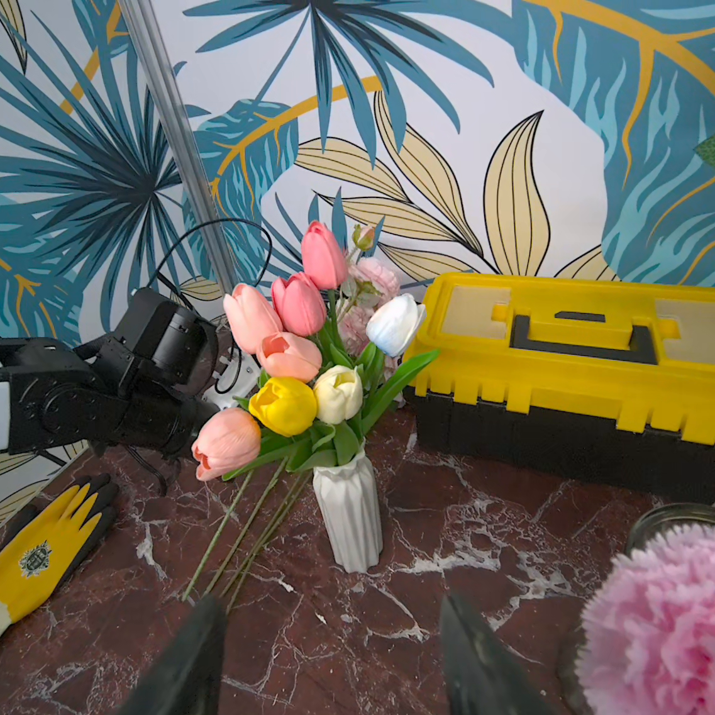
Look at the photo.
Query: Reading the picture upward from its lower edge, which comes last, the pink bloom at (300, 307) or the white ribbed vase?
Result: the pink bloom
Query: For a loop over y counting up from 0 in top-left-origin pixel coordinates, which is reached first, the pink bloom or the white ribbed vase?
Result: the pink bloom
